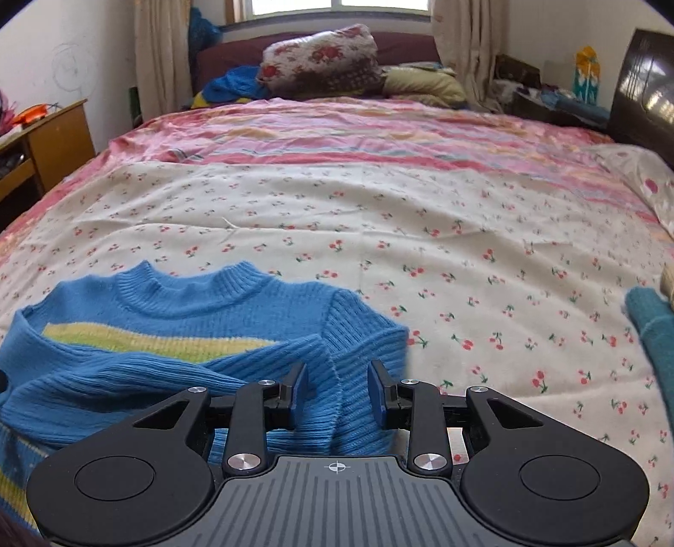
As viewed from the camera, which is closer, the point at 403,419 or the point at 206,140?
the point at 403,419

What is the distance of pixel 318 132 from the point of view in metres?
0.607

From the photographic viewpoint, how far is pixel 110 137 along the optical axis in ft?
5.544

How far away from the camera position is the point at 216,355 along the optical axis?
0.202 metres

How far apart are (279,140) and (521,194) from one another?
45.3cm

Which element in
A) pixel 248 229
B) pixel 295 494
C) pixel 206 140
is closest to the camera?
pixel 295 494

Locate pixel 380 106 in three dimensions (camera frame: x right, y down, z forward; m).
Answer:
(0.129, -0.507, 0.859)

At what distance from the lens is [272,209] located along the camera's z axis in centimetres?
37.4

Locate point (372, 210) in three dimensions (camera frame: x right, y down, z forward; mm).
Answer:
(42, -75, 372)

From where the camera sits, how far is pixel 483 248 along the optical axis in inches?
12.23

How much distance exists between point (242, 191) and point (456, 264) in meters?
0.298

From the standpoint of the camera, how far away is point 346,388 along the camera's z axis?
151 millimetres

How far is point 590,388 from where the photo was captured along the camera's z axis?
0.568 ft

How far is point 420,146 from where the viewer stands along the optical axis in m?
0.551

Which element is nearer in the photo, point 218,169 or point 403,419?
point 403,419

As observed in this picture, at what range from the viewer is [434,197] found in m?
0.388

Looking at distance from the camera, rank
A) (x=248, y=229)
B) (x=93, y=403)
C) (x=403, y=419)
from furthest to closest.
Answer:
(x=248, y=229), (x=93, y=403), (x=403, y=419)

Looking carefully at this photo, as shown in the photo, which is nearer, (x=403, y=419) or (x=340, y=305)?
(x=403, y=419)

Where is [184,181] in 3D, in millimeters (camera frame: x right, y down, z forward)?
(-237, -146, 442)

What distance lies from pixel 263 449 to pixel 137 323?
0.720ft

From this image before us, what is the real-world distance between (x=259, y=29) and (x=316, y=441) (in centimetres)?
243.4

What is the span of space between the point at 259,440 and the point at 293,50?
1.688 meters

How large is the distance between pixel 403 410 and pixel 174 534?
0.072m
